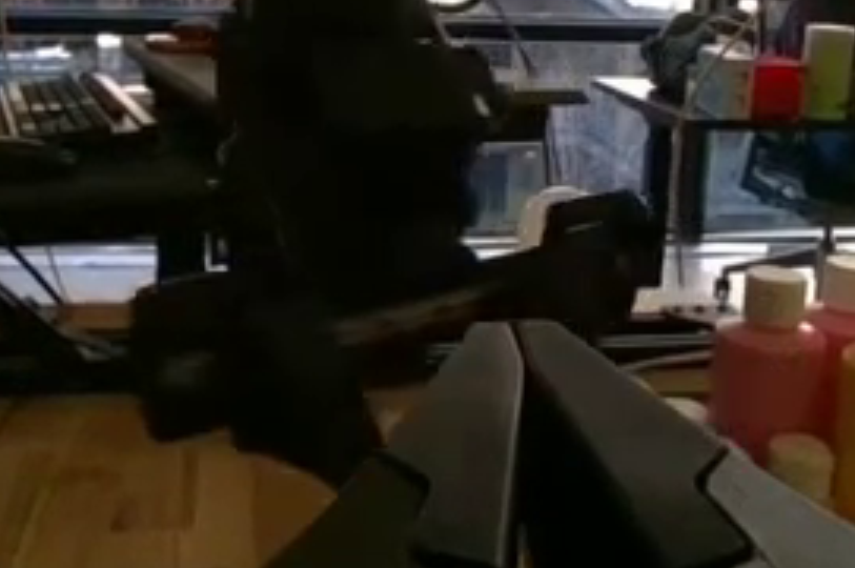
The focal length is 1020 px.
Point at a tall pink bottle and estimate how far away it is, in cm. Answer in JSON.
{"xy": [768, 367], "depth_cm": 45.3}
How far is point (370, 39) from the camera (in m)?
0.36
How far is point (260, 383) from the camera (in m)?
0.31
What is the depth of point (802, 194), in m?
3.10
